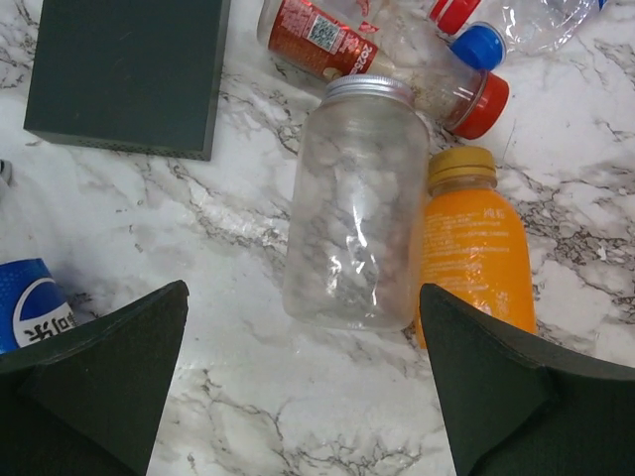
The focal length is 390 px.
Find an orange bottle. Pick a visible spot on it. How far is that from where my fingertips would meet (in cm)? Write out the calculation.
Where the fingertips would meet: pixel (303, 292), depth ≈ 14.9 cm
Orange bottle: pixel (474, 255), depth ≈ 20.0 cm
Forward = object depth - fingertip depth = 20.0 - 14.9 = 5.1 cm
Right of the fingertips ≈ 8.6 cm
Down from the fingertips ≈ -1.2 cm
Straight-line distance = √(forward² + right² + down²) = √(5.1² + 8.6² + (-1.2)²) = 10.1 cm
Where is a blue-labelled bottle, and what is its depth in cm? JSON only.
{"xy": [36, 312], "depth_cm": 18.7}
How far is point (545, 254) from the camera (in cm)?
26.4
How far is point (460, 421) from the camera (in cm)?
10.8
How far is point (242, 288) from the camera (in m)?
0.24
